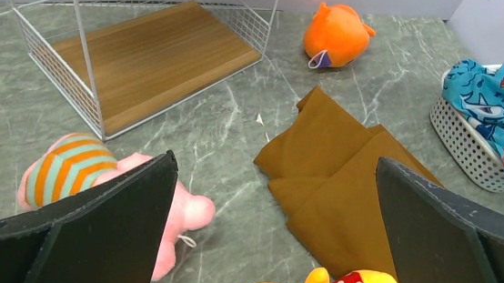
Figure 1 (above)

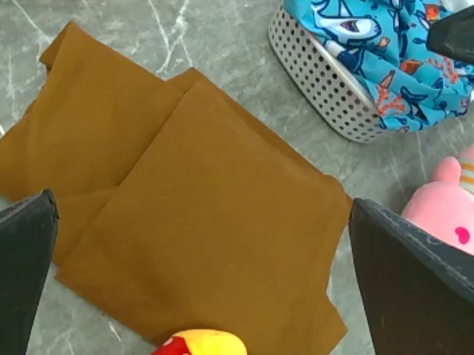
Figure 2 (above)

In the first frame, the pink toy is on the left.
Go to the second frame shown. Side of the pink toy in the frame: right.
